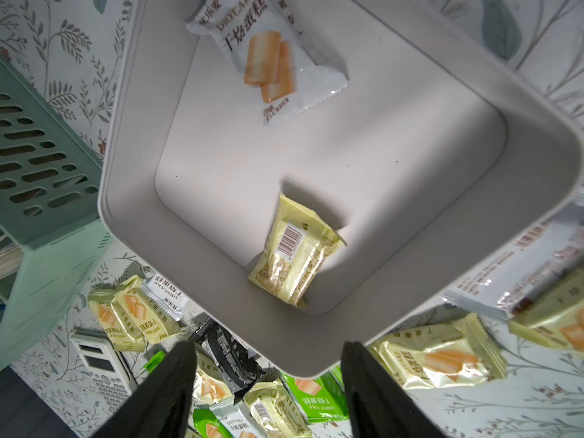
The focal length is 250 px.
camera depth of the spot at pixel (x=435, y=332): 18.9 cm
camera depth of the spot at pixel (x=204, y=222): 20.7 cm
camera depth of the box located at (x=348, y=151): 15.6 cm
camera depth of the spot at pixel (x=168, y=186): 20.2 cm
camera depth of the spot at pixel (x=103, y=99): 18.8 cm
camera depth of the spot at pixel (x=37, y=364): 44.6 cm
